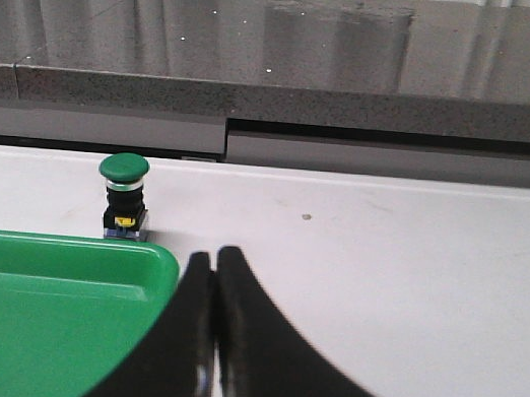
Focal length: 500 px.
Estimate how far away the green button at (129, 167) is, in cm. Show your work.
Real size: about 3.7 cm
Edge pixels: (100, 167), (148, 167)
Size in pixels = 148 - 100 = 48 px
Distance from the camera = focal length * real size / size in pixels = 500 * 3.7 / 48 = 38.5 cm
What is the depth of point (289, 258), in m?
0.414
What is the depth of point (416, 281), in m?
0.395
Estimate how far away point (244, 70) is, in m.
0.546
